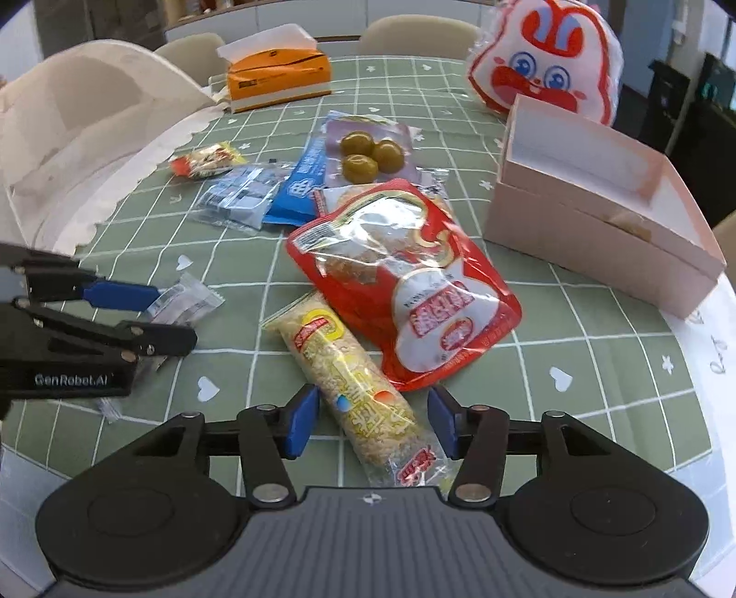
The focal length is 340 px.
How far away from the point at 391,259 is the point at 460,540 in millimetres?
154

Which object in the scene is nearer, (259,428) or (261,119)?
(259,428)

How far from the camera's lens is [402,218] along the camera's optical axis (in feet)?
0.664

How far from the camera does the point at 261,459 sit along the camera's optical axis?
6.7 centimetres

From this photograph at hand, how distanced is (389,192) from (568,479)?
0.648 ft

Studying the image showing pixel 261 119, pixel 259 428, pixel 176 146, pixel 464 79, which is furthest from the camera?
pixel 464 79

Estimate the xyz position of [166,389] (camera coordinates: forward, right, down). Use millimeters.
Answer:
(169, -119, 46)

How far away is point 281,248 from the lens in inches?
9.25

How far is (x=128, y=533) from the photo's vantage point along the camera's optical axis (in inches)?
1.43

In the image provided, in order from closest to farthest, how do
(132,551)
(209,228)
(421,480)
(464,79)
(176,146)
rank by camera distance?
(132,551) < (421,480) < (209,228) < (176,146) < (464,79)

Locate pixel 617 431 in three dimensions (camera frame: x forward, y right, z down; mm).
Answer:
(150, 140, 69)

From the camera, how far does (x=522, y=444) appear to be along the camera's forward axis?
83 mm

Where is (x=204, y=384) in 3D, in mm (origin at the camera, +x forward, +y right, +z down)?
(172, -93, 41)

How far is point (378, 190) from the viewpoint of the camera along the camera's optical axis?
217 millimetres

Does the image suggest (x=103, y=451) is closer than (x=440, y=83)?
Yes

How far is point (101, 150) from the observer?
1.295 feet

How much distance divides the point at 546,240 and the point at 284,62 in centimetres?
44.4

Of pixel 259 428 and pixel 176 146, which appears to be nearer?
pixel 259 428

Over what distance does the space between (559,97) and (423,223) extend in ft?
1.076

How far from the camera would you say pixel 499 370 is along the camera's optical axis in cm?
17.7

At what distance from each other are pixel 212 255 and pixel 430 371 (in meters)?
0.176

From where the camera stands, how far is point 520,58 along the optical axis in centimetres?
32.0

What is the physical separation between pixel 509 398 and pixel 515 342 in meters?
0.036
